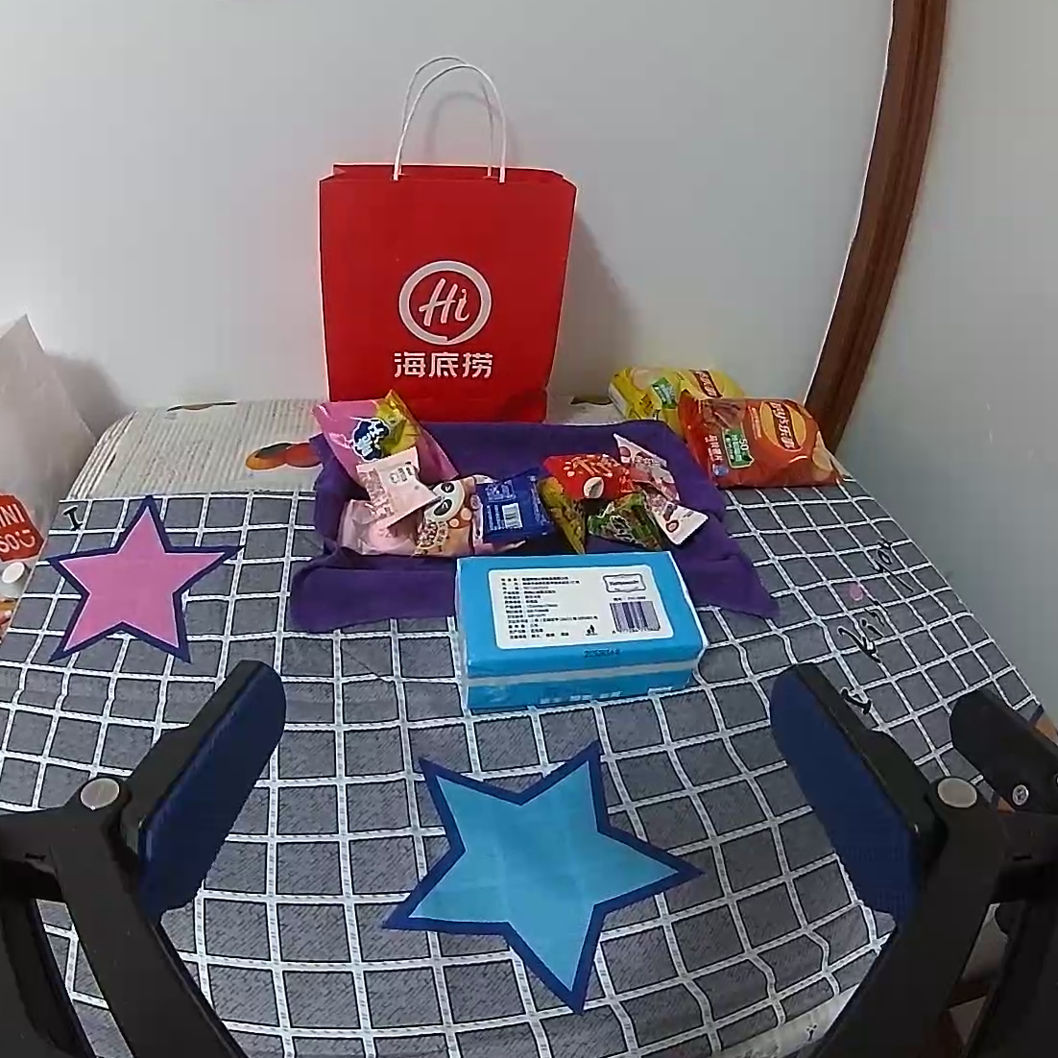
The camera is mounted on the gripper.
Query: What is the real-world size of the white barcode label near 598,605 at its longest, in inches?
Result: 4.5 in
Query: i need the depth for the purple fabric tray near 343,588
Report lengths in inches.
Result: 15.9 in
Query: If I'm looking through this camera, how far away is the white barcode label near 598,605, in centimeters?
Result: 37.8 cm
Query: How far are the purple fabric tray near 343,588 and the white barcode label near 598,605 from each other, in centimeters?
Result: 17.9 cm
